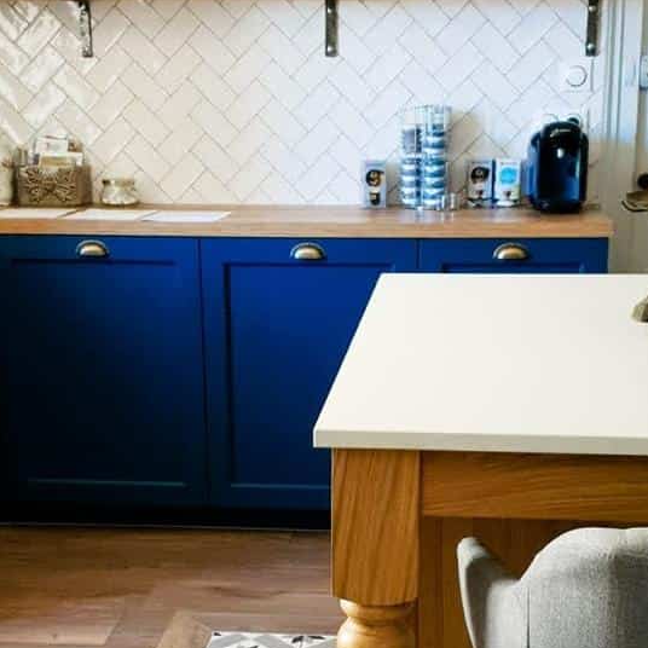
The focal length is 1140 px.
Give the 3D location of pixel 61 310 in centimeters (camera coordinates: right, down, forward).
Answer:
(-73, -4, 316)

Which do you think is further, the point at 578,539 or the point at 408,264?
the point at 408,264

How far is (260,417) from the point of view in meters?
3.18

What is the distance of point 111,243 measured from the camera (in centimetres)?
311

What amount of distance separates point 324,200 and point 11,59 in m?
1.09

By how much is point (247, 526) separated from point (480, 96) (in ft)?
4.87

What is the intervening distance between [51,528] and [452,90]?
179cm

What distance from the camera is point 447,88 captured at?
3517 mm

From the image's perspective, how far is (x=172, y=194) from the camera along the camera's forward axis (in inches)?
144

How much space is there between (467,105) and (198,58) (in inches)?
33.4

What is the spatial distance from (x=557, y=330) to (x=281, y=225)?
150cm

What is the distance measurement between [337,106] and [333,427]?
97.6 inches

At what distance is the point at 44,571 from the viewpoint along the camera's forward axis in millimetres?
3012

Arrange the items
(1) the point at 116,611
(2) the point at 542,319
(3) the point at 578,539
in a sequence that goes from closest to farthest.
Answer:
(3) the point at 578,539
(2) the point at 542,319
(1) the point at 116,611

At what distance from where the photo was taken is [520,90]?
3.50m

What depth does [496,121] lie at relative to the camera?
352 centimetres

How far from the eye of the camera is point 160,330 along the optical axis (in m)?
3.15

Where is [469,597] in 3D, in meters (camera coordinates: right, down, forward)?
(0.16, 0.30, 1.24)

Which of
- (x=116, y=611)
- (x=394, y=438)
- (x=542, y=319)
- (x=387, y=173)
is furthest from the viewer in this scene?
(x=387, y=173)

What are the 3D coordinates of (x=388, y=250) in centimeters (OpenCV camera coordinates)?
(17, -20, 305)

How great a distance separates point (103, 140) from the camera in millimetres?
3657

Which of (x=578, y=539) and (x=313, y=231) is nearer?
(x=578, y=539)

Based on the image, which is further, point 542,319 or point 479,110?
point 479,110
